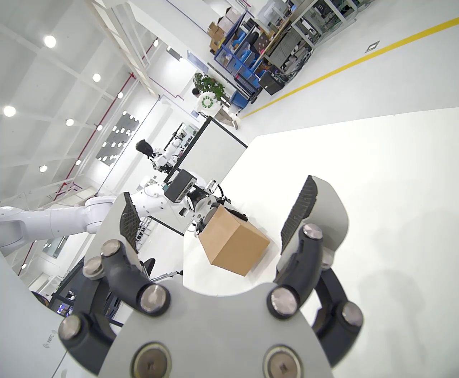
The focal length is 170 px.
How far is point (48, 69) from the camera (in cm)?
286.7
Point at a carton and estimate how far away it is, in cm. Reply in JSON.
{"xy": [233, 246], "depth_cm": 27.7}
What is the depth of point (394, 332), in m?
0.13
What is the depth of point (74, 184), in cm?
507.8
